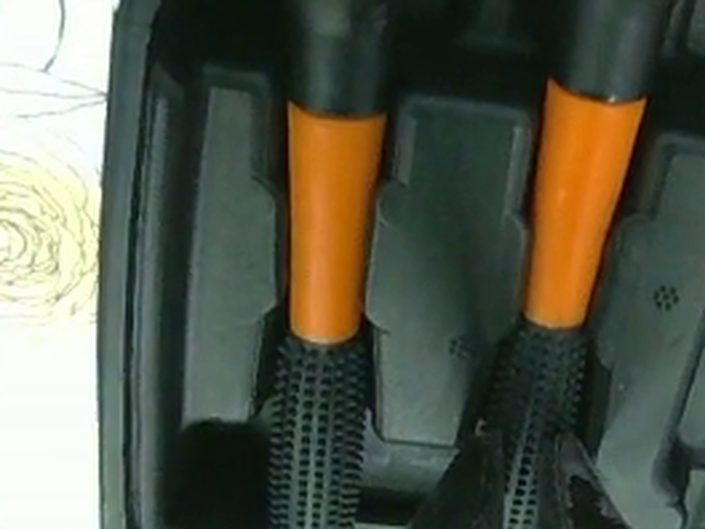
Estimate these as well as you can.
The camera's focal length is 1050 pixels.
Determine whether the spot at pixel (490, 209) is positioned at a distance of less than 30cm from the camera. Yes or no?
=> yes
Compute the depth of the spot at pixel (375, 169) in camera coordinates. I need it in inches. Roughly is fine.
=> Maybe 5in.
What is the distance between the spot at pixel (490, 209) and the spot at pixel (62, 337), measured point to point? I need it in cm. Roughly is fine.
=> ~8cm
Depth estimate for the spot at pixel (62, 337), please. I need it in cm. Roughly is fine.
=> Close to 18cm.
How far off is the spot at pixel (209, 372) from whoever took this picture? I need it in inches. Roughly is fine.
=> I'd estimate 6in.
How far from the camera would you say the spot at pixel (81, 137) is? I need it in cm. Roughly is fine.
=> Around 16cm.
